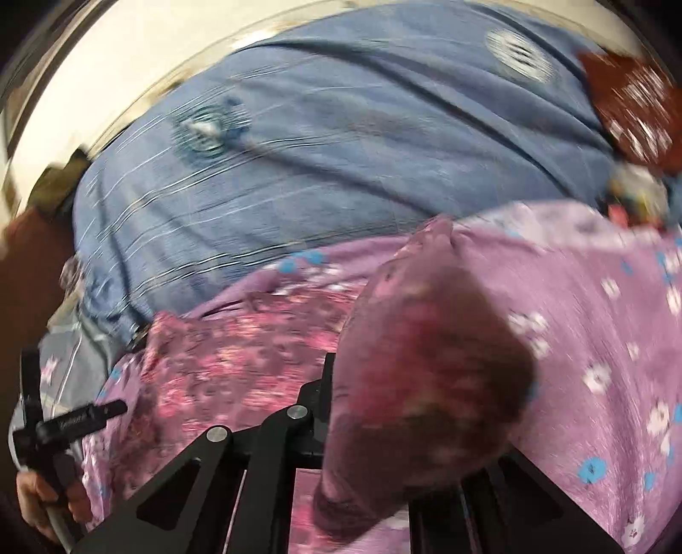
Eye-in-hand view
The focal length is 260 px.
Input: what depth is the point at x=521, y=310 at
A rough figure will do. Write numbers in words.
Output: nine inches
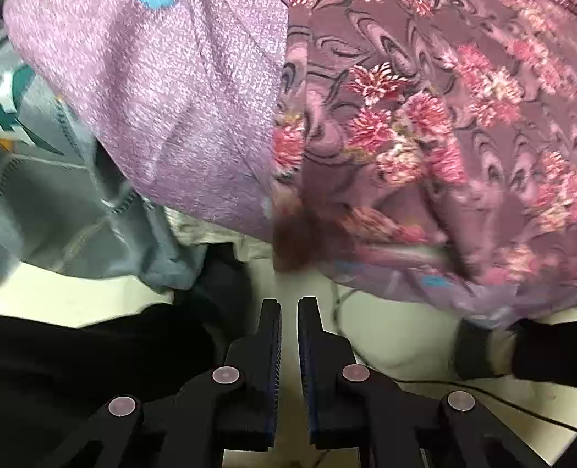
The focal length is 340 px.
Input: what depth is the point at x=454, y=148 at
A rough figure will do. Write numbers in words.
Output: eight inches
